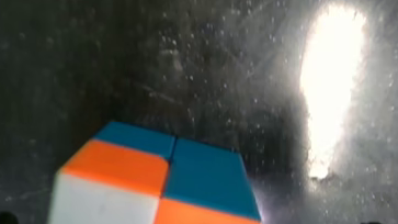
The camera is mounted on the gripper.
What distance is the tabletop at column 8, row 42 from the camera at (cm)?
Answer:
approx. 13.2 centimeters
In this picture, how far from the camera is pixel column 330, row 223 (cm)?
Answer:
approx. 14.4 centimeters
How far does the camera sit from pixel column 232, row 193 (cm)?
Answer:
approx. 9.6 centimeters
